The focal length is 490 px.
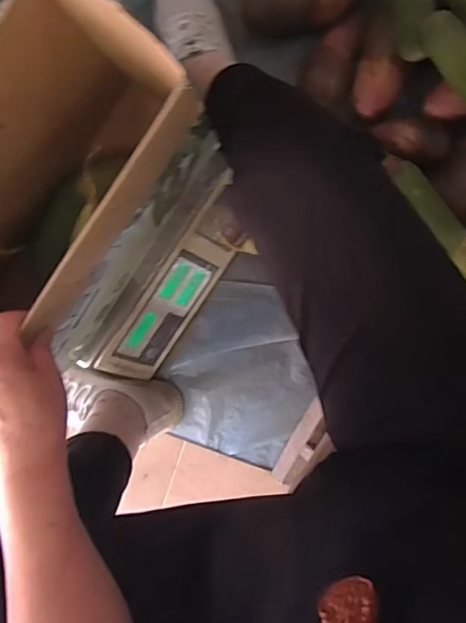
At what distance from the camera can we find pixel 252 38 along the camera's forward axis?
0.686 m

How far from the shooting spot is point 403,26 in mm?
569

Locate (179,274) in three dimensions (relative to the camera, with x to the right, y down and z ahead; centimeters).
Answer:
(-7.2, -5.5, 68.2)

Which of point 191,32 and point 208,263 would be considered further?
point 208,263

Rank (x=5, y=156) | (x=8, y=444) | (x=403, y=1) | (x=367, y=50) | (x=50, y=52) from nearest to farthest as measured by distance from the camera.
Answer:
(x=8, y=444) → (x=50, y=52) → (x=5, y=156) → (x=403, y=1) → (x=367, y=50)

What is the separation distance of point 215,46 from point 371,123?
0.751ft

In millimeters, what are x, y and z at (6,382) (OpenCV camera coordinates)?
(-158, 48, 356)

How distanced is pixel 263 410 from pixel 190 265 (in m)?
0.256

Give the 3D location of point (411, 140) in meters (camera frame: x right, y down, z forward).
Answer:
(0.240, -0.230, 0.635)

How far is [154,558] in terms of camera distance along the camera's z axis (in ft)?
1.942

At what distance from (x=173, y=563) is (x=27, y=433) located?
0.323m

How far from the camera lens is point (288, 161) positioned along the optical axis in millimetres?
371

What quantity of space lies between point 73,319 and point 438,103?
0.532 m

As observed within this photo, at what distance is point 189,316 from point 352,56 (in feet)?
1.407

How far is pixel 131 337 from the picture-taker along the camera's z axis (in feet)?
2.300

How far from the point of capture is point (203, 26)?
61.7 cm

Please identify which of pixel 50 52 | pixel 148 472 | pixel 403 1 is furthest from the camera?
pixel 148 472

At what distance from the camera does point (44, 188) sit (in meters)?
0.591

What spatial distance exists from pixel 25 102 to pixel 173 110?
6.87 inches

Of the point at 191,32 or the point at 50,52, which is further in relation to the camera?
the point at 191,32

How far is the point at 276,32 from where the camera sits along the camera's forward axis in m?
0.668

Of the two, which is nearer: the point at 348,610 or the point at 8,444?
the point at 348,610

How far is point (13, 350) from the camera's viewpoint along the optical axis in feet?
1.213
